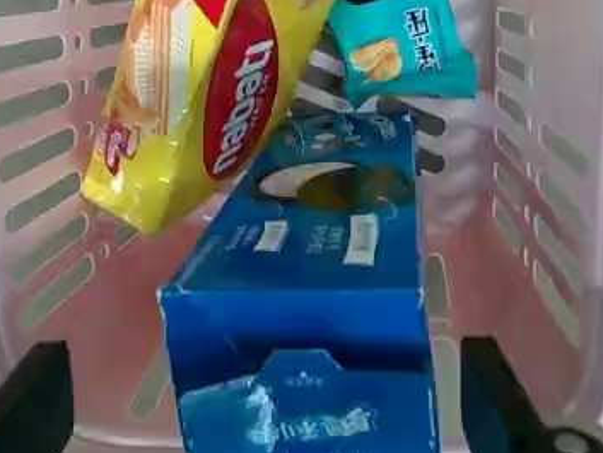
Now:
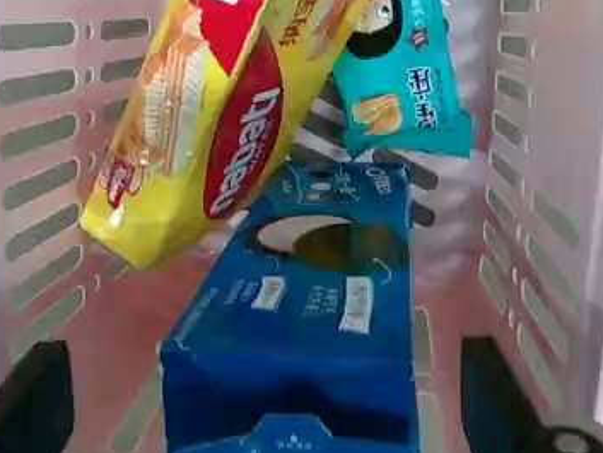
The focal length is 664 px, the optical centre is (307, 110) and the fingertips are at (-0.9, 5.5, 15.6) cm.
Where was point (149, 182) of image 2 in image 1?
[146, 143]
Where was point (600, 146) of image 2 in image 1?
out of view
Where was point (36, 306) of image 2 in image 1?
[44, 277]
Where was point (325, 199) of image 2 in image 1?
[328, 148]
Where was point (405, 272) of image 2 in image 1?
[412, 209]
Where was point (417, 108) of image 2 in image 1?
[417, 51]
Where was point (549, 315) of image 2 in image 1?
[562, 246]
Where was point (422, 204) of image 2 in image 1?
[430, 150]
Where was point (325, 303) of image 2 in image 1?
[328, 241]
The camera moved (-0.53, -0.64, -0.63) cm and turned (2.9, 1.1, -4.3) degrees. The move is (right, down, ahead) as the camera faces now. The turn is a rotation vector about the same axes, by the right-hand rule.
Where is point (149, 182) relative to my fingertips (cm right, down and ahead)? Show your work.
In image 1: (146, 143)
Lens distortion: small
Without the rotation = (146, 143) rotated by (-2.9, -1.1, 4.3) degrees = (129, 164)
Disparity in x = 129 − 149 = -20 px
Pixels from centre = 129 − 307 = -178 px
Depth = (focal length × move right − pixels from centre × move ahead) / disparity = (664 × (-0.53) − (-178) × (-0.63)) / (-20) = (-351.92 − 112.14) / (-20) = -464.06 / (-20) = 23.2 cm
Right of the camera = (x − centre x) × depth / focal length = (149 − 307) × 23.2 / 664 = -5.5 cm
Down from the camera = (y − centre y) × depth / focal length = (182 − 110) × 23.2 / 664 = 2.5 cm
From the fingertips = (right, down, depth) − fingertips = (-5.5, 2.5, 23.2) − (-0.9, 5.5, 15.6) = (-4.6, -3.0, 7.6) cm
Between the fingers? no
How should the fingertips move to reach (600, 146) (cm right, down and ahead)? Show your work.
In image 1: out of view, so can't triangulate
Depth ≈ 17.4 cm
Right of the camera = (x − centre x) × depth / focal length = (600 − 307) × 17.4 / 664 = 7.7 cm
Down from the camera = (y − centre y) × depth / focal length = (146 − 110) × 17.4 / 664 = 0.9 cm
From the fingertips = (right, down, depth) − fingertips = (7.7, 0.9, 17.4) − (-0.9, 5.5, 15.6) = (8.6, -4.6, 1.8) cm
Between the fingers? no
